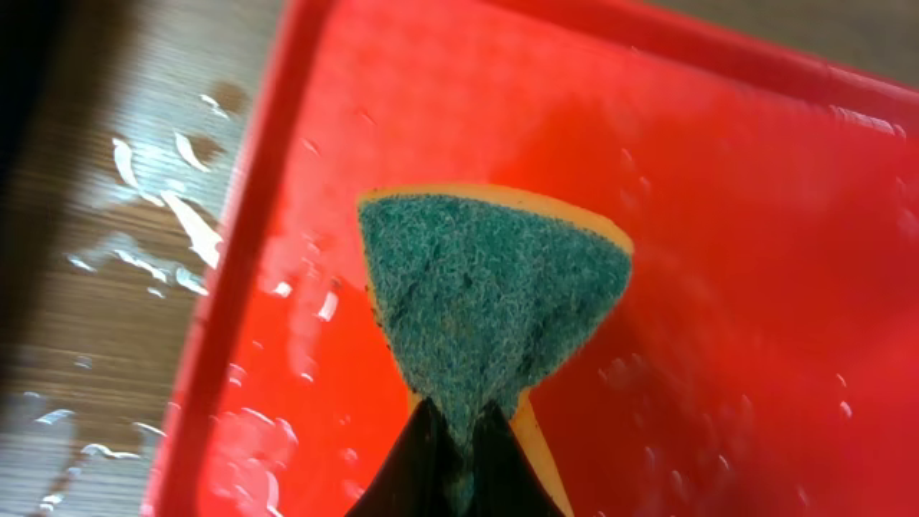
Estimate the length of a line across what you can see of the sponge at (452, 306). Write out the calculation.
Physical span ≈ 4.5 cm
Edge pixels: (362, 240), (546, 375)
Span in pixels = √((546 - 362)² + (375 - 240)²) = 228 px
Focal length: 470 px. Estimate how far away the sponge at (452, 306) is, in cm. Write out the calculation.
Depth = focal length · physical span / span in pixels = 470 · 4.5 / 228 = 9.3 cm
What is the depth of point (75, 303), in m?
0.193
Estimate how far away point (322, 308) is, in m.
0.202
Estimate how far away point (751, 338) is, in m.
0.227
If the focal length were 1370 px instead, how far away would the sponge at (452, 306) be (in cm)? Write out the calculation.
Depth = focal length · physical span / span in pixels = 1370 · 4.5 / 228 = 27.0 cm
